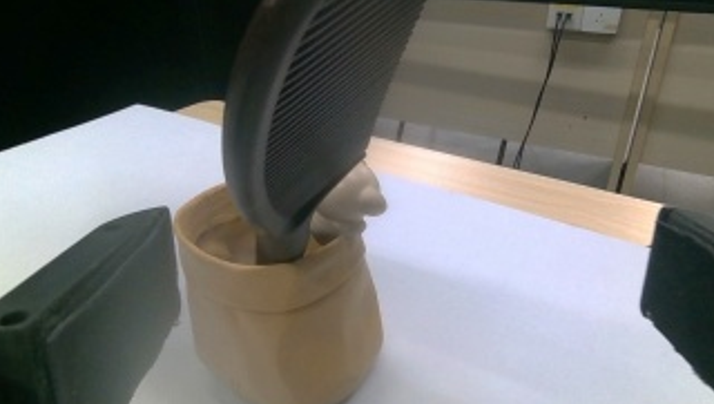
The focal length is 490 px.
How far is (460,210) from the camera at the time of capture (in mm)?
338

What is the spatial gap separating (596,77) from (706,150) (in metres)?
0.318

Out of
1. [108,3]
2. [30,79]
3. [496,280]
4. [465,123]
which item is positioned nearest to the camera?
[496,280]

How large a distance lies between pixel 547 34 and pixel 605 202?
103.6 cm

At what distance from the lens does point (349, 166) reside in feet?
0.490

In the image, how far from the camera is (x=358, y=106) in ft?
0.382

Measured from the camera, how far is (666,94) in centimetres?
117.3

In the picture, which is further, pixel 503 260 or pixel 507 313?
pixel 503 260

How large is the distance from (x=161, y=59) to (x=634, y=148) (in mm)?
1316

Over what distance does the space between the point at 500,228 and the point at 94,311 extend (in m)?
0.284

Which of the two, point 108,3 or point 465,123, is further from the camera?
point 465,123

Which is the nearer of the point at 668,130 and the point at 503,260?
the point at 503,260

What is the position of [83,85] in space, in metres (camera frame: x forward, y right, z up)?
(1.184, -0.669, 0.285)

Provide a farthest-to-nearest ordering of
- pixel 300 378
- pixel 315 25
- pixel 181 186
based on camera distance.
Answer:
pixel 181 186 → pixel 300 378 → pixel 315 25

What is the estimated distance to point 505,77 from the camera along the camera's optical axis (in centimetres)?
138.2

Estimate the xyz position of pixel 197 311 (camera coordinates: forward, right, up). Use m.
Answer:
(0.194, -0.063, -0.043)

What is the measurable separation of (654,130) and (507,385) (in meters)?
1.260

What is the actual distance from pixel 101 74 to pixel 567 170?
1.360 meters

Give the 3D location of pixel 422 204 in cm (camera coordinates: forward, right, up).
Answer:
(34.8, 4.8, -0.1)

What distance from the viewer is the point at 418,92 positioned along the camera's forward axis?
1.576 m

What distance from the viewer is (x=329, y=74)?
9.0 cm

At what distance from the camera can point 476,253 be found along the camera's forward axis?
295 millimetres

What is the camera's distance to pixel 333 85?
0.316 ft
